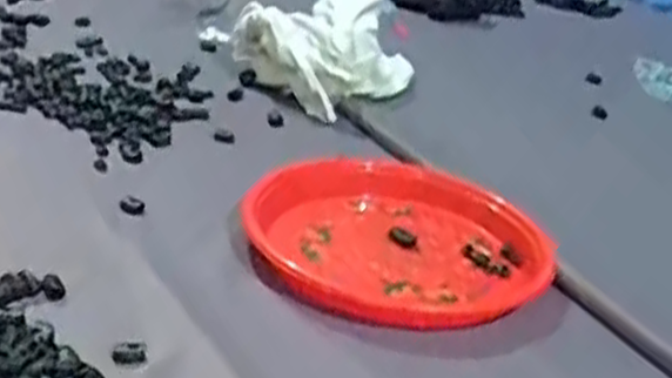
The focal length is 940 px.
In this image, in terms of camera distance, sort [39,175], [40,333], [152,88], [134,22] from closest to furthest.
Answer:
[40,333] < [39,175] < [152,88] < [134,22]

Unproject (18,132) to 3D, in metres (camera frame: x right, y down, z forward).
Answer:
(-0.315, -0.057, 0.914)

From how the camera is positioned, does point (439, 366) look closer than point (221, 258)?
Yes

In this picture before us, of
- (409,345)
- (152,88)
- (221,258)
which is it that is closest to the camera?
(409,345)

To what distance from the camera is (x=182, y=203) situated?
0.845 metres

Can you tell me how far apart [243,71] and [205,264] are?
1.538 ft

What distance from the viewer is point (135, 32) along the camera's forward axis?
1.314 metres

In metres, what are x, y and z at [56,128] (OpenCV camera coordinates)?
(-0.284, -0.062, 0.941)

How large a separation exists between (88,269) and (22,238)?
0.072m

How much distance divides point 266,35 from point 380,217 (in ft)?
1.174

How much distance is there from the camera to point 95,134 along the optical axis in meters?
0.944

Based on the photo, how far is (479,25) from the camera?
1.575 m

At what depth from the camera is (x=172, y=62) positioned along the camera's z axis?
119.6cm

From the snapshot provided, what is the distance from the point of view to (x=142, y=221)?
803mm

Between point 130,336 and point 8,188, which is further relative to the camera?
point 8,188

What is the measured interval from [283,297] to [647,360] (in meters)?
0.277

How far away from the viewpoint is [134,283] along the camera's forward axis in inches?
27.11

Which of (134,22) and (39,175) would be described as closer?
(39,175)

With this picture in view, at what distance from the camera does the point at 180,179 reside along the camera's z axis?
89.1 centimetres

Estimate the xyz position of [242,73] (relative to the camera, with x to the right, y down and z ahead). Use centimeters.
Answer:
(-11.8, -14.6, 118.0)

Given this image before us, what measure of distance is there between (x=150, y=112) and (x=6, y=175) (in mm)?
214

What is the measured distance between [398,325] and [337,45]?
0.509 metres

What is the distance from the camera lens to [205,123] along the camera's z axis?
102.3 cm
